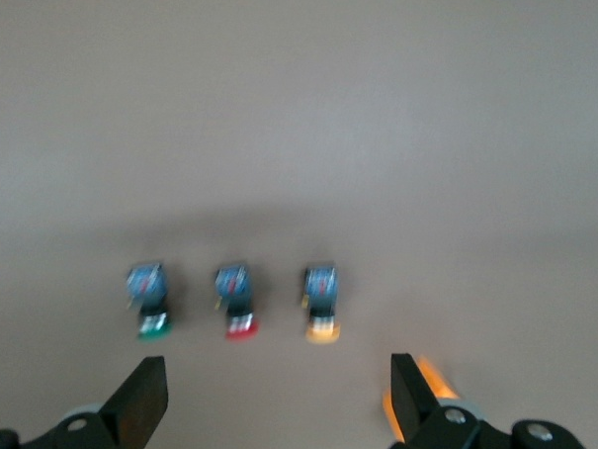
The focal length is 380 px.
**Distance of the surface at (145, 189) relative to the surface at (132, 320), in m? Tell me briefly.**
Roughly 0.155 m.

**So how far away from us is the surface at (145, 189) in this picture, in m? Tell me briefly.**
Close to 0.430 m.

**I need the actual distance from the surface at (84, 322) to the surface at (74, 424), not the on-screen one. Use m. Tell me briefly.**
Best guess: 0.395 m.

